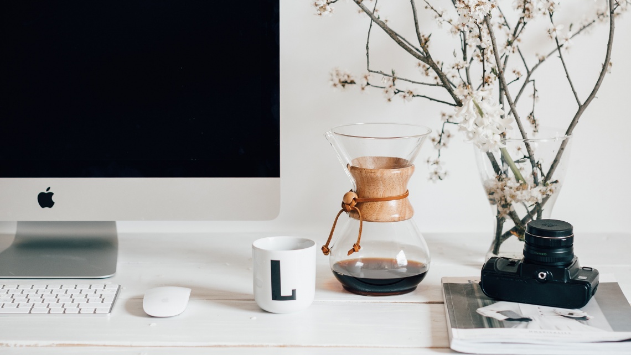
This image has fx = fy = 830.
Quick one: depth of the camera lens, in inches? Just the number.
38.1
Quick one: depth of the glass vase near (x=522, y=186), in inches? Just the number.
43.5
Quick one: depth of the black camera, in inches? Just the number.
38.2
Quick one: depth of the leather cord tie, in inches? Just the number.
40.7
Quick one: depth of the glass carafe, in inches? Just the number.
40.4
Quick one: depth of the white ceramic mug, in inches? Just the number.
38.1
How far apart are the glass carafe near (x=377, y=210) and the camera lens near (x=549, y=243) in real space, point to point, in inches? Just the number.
8.2
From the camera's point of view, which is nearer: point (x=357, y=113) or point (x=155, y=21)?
point (x=155, y=21)
